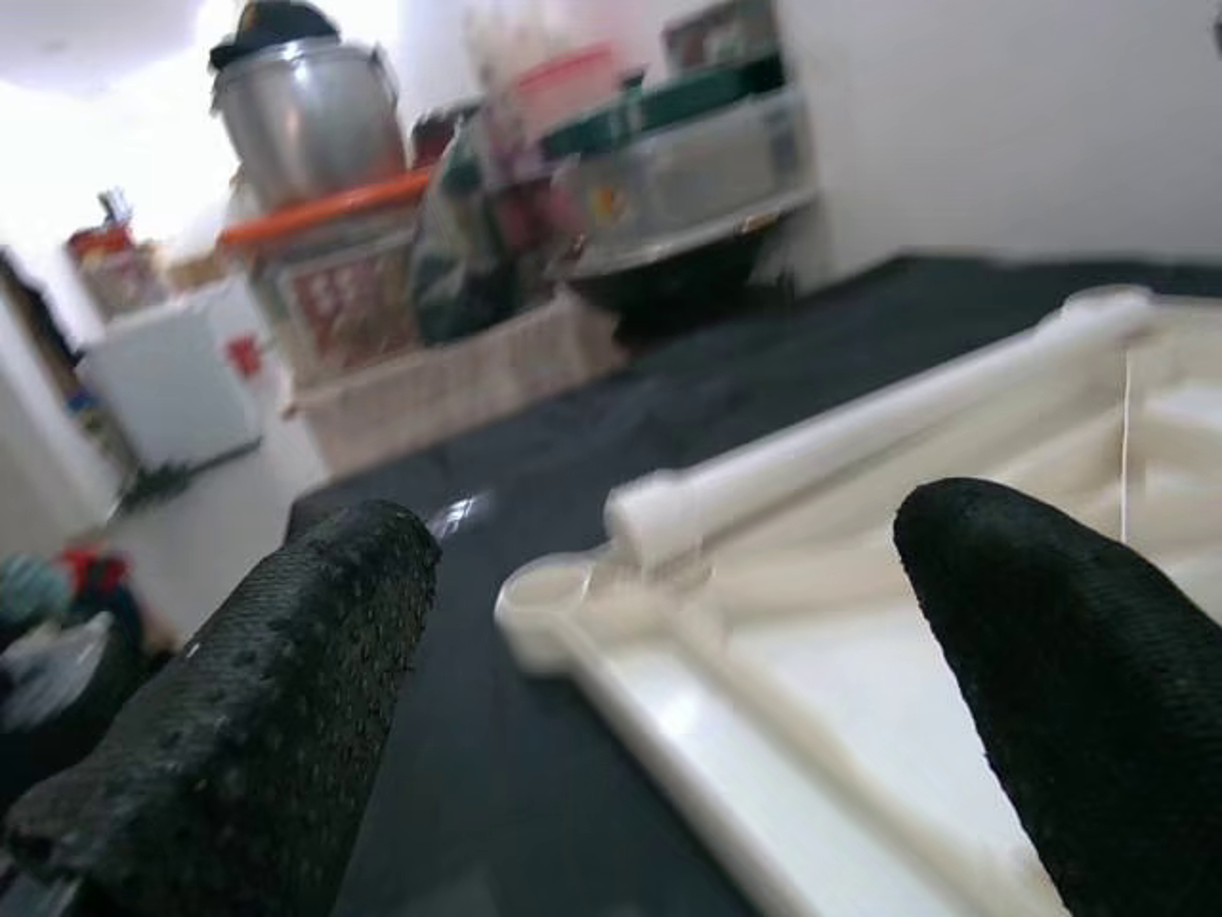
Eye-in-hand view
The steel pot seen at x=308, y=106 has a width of 10 inches.
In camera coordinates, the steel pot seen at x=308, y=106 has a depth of 46 inches.
